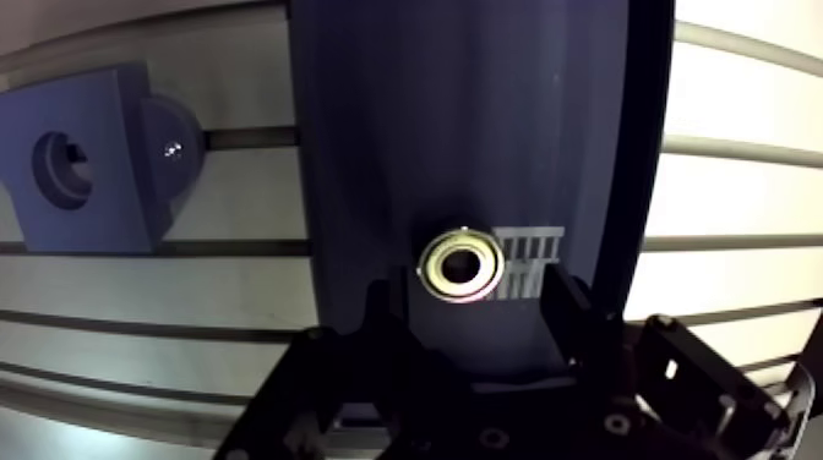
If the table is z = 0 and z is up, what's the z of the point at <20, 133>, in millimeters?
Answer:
23
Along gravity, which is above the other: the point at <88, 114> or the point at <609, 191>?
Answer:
point at <88, 114>
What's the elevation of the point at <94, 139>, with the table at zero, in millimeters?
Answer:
22
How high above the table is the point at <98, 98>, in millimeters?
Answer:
21
